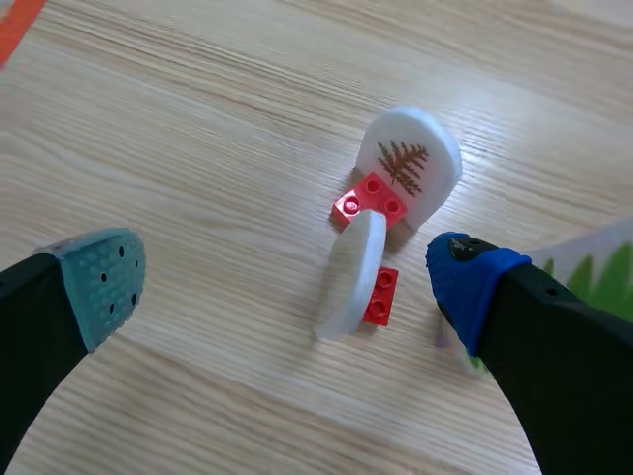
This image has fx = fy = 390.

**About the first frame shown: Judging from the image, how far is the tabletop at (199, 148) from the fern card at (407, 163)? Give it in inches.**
about 5.5 in

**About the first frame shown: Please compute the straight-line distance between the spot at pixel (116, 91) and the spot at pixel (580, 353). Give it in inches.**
about 11.6 in

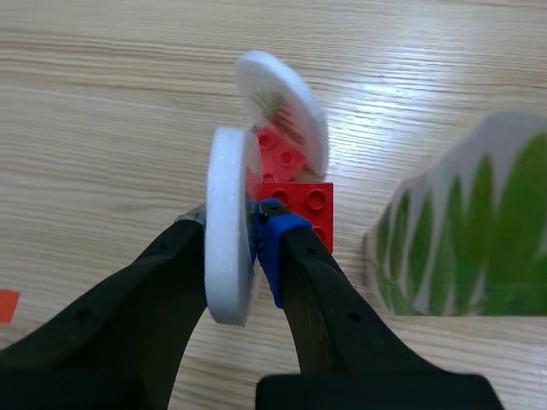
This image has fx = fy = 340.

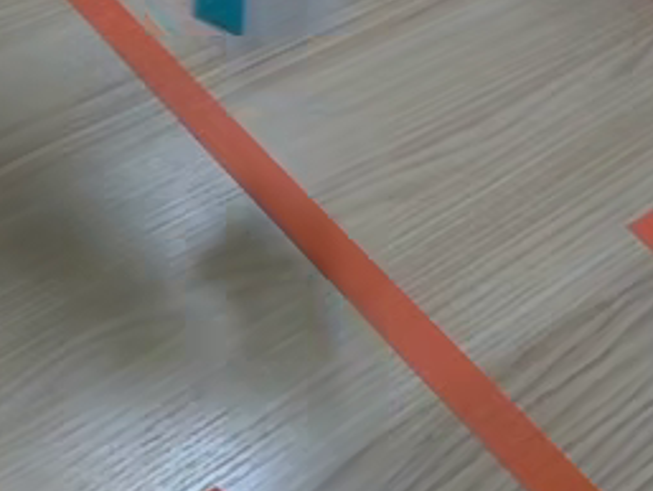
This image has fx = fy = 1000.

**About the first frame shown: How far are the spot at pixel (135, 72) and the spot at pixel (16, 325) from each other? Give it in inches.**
about 9.6 in

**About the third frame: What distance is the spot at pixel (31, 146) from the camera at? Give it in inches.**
about 16.2 in

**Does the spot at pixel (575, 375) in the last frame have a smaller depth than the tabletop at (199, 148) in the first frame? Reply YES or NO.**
NO

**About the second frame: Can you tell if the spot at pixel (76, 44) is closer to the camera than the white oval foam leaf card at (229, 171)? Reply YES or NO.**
NO

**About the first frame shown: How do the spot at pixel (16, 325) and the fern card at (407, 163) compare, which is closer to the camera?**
the spot at pixel (16, 325)

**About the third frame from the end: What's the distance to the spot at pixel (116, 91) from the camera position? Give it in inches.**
about 10.3 in

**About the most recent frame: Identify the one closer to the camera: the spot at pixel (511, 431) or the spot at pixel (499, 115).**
the spot at pixel (511, 431)

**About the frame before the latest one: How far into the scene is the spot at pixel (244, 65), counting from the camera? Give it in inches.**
about 5.6 in

